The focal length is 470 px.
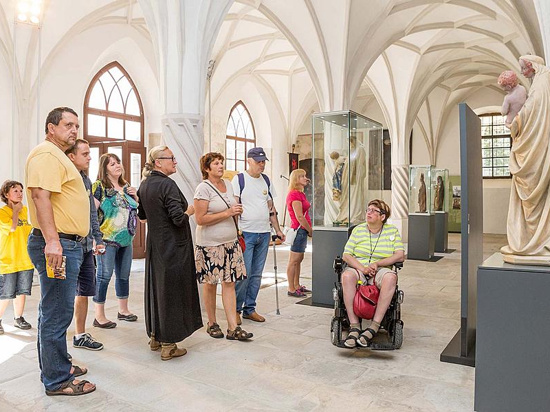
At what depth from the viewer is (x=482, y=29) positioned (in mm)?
11644

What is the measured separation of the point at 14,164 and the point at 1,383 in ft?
19.8

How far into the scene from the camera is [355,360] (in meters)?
4.03

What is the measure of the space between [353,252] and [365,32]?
21.7 feet

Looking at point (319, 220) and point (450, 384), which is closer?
point (450, 384)

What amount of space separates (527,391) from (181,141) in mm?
4383

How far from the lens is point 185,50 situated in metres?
5.91

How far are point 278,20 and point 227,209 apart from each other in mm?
6397

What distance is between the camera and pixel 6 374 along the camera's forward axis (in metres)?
3.71

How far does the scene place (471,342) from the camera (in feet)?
13.9

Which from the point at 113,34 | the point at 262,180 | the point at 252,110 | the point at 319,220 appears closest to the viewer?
the point at 262,180

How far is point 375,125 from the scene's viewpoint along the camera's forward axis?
21.0 feet

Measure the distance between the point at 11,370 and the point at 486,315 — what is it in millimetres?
3611

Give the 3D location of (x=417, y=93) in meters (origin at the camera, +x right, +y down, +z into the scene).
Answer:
(4.40, -3.46, 14.35)

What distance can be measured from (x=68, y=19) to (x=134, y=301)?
604 centimetres

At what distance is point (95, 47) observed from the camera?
1020 centimetres

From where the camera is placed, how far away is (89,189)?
14.0ft

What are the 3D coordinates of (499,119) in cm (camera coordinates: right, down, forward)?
(938, -364, 1942)

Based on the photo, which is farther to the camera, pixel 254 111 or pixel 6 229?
pixel 254 111

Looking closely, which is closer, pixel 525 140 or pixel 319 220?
pixel 525 140

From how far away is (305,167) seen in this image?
18.0 meters

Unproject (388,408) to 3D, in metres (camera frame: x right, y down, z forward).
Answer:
(0.75, 1.34, 3.08)

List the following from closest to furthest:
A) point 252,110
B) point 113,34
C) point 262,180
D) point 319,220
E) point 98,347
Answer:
point 98,347
point 262,180
point 319,220
point 113,34
point 252,110
